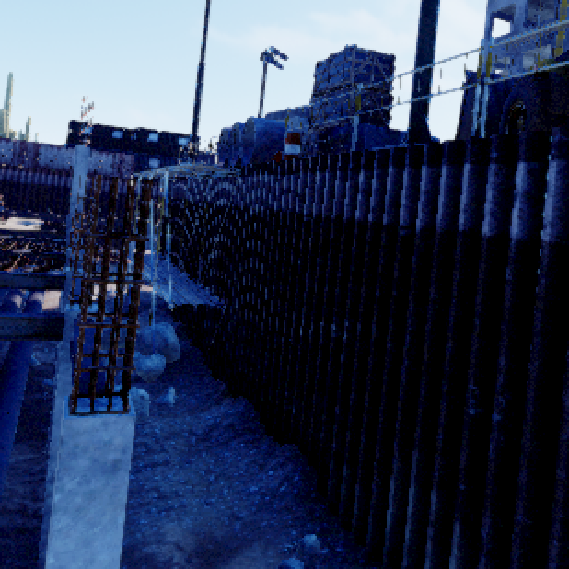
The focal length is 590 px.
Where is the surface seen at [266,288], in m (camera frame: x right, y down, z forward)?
(-0.37, -0.03, 14.67)

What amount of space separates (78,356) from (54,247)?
1867 cm

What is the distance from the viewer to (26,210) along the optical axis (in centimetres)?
4678

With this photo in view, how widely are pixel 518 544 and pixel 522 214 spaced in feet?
11.4

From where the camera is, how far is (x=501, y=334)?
6620 mm

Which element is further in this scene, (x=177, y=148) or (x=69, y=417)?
(x=177, y=148)

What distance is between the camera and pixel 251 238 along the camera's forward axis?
1625cm

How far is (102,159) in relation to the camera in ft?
178

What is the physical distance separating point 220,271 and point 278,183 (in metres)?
5.72

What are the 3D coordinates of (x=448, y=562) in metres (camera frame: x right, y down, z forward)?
(2.10, 3.40, 7.75)

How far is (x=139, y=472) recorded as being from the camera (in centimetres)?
1301

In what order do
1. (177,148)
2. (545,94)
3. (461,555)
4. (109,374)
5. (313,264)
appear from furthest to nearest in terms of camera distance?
(177,148) → (313,264) → (545,94) → (461,555) → (109,374)

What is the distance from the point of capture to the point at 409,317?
27.8ft

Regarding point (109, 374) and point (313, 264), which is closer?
point (109, 374)

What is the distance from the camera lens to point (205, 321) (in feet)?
67.4

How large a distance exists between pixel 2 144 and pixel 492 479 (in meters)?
53.9

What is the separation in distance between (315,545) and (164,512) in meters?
3.05

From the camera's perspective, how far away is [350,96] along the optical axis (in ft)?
42.2

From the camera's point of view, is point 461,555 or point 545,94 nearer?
point 461,555

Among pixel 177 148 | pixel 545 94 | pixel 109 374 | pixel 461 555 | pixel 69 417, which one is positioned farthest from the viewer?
pixel 177 148

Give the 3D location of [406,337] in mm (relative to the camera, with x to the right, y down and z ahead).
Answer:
(1797, 709, 8548)

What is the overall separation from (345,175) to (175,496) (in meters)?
6.71

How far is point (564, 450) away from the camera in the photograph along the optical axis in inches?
227
